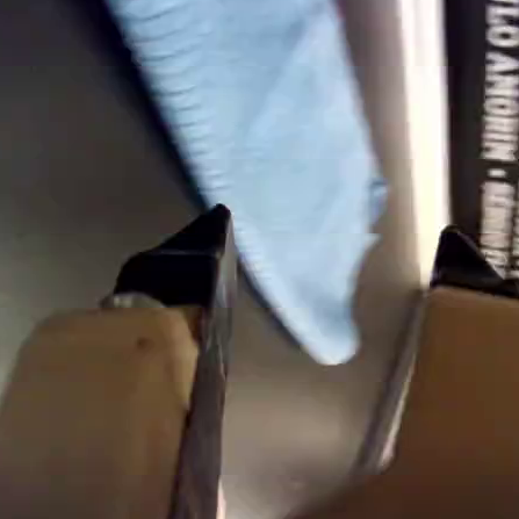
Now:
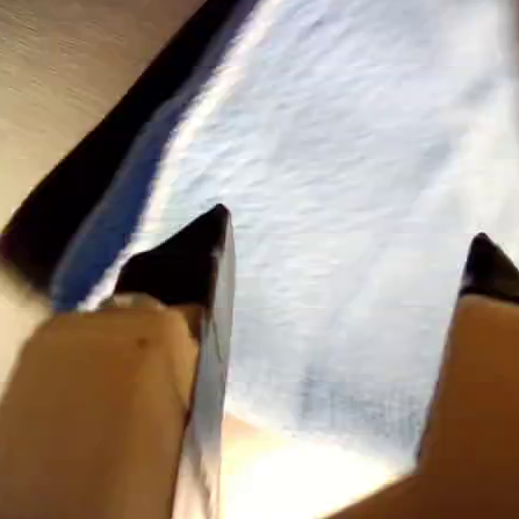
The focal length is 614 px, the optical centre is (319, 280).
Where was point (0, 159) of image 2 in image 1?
out of view
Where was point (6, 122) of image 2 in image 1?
out of view
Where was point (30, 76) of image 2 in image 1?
out of view
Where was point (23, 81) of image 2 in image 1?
out of view
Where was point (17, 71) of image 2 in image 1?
out of view
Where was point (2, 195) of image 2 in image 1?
out of view
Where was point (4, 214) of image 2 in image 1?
out of view
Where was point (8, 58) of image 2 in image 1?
out of view
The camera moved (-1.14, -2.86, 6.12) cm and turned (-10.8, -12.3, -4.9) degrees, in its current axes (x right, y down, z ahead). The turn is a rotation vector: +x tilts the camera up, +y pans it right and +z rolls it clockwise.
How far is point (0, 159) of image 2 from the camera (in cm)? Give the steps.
In image 1: out of view, so can't triangulate
Estimated depth ≈ 18.5 cm
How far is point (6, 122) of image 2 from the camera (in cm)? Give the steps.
In image 1: out of view, so can't triangulate
Estimated depth ≈ 18.1 cm
